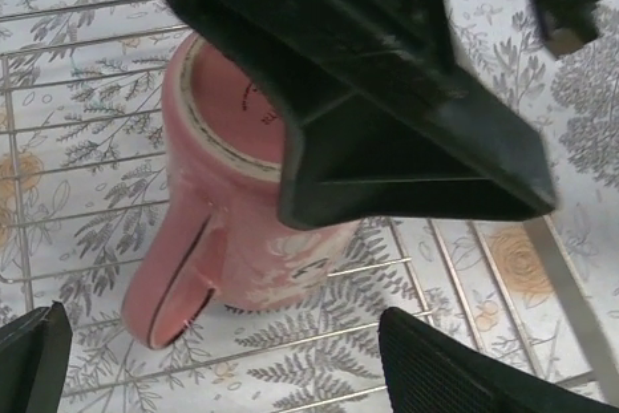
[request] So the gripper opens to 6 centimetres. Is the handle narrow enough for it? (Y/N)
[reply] Y
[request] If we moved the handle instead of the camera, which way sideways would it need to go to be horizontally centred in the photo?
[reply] Right
